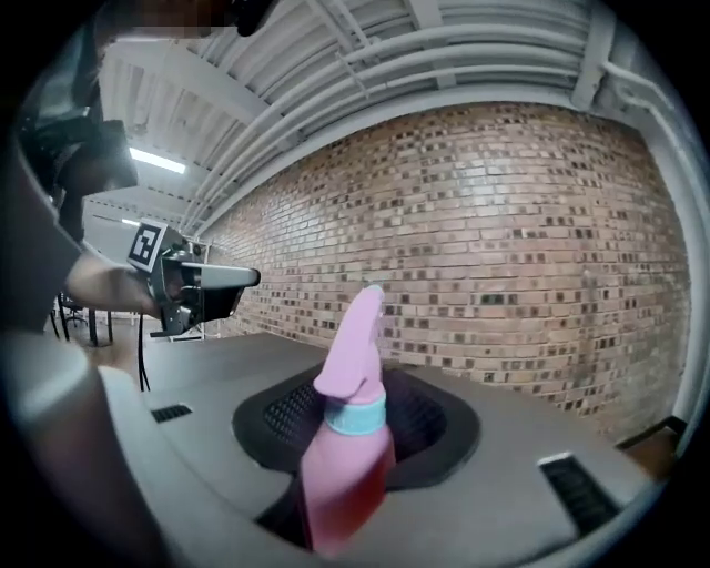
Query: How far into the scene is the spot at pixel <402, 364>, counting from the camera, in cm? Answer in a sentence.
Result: Relative to the camera, the spot at pixel <402, 364> sits at a depth of 74.6 centimetres.
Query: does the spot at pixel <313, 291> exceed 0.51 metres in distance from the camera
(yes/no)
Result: yes
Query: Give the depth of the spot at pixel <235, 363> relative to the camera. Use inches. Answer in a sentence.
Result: The camera is separated from the spot at pixel <235, 363> by 22.8 inches.
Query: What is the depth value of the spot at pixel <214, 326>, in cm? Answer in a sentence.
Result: The depth of the spot at pixel <214, 326> is 204.6 centimetres.
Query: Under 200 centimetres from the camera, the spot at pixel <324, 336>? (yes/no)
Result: yes
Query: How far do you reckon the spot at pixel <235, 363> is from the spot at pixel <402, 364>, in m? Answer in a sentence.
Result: Measured in 3D, the distance from the spot at pixel <235, 363> to the spot at pixel <402, 364> is 0.751 metres.
